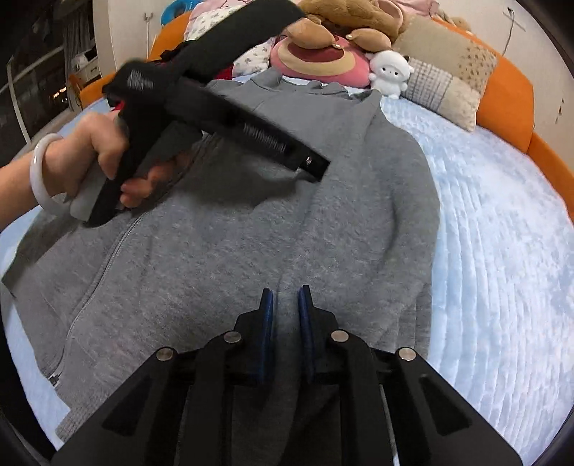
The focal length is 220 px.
Prompt: Is the spot at <186, 67> further back in the scene than the grey zip-up hoodie at pixel <252, 228>? Yes or no?
Response: No.

Prompt: Is the camera more than 66 mm away from the spot at <158, 328>? Yes or no?
Response: Yes.

Prompt: Measure the straight-line distance from the spot at <352, 287> to the grey zip-up hoodie at pixel <252, 228>. (in mm) Roughly is fine. Just the number.
Response: 74

Prompt: How much distance separates the camera from the spot at <356, 274>? (in mm) Roughly is fine. Just the number.
Response: 119

